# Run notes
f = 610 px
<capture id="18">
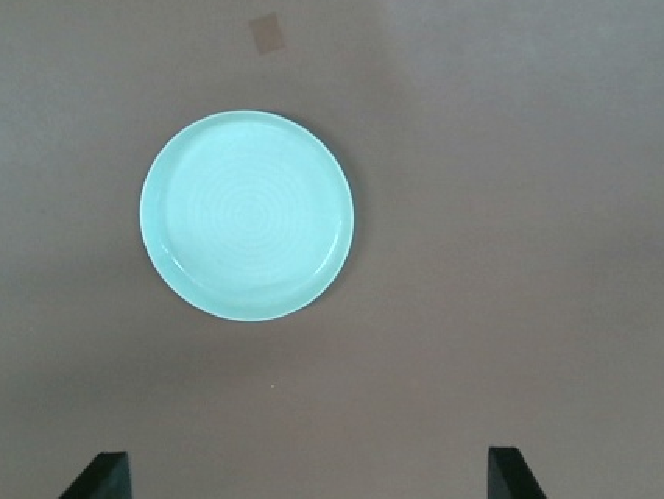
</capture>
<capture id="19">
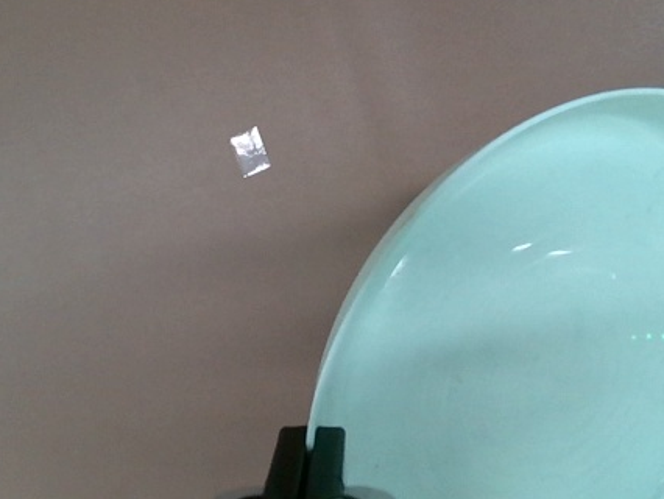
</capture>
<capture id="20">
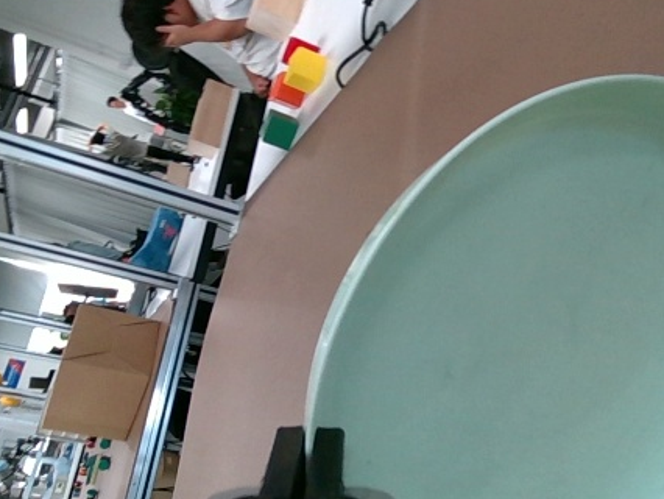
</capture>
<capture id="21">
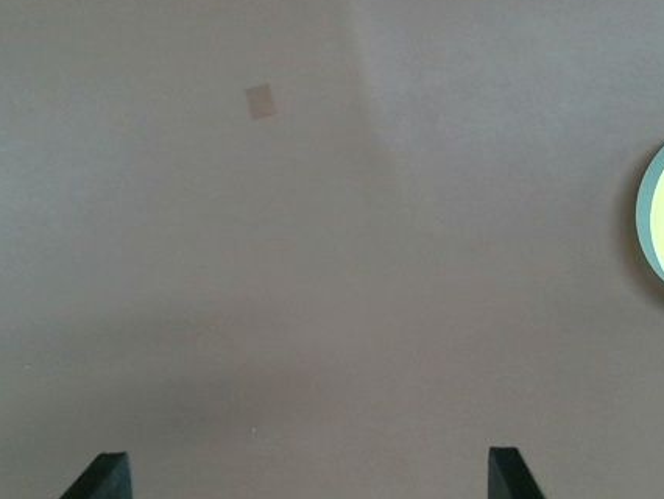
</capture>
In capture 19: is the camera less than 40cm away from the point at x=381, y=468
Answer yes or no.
Yes
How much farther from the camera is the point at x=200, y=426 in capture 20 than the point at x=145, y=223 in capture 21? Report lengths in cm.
41cm
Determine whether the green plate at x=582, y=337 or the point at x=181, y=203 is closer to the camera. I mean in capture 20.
The green plate at x=582, y=337
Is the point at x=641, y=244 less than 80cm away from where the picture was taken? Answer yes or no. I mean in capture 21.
Yes
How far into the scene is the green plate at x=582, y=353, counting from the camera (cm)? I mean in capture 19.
Approximately 18cm
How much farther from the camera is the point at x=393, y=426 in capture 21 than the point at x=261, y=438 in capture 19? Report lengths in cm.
12cm
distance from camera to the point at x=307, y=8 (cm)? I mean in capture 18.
Approximately 50cm
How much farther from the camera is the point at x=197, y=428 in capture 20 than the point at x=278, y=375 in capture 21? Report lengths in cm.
42cm
